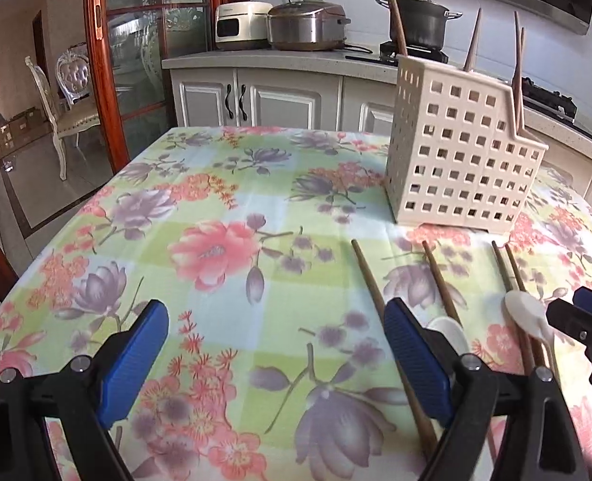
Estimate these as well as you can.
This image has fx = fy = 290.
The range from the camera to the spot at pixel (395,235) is 25.6 centimetres.
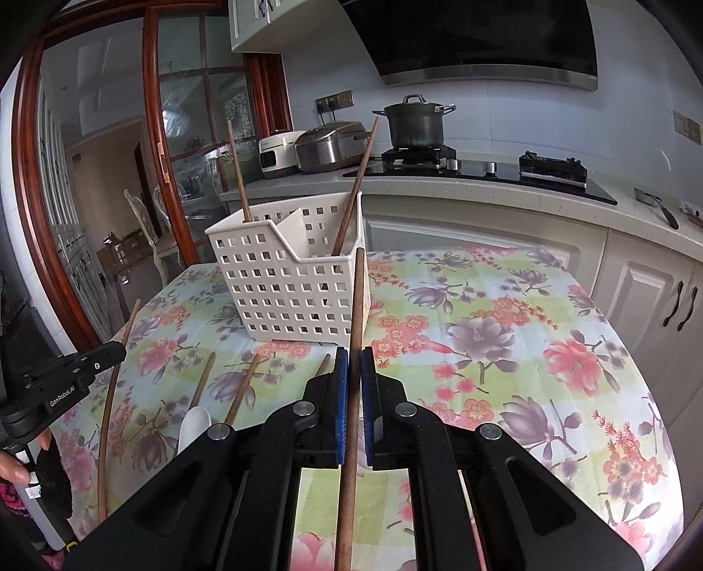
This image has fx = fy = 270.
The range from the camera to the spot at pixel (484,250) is 45.8 centimetres.
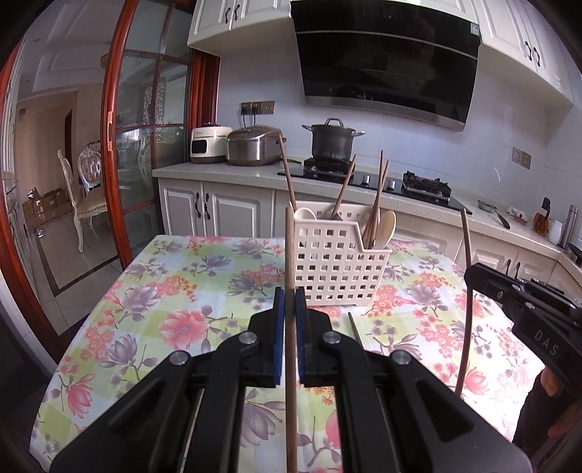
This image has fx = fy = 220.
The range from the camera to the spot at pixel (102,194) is 191.0 centimetres.
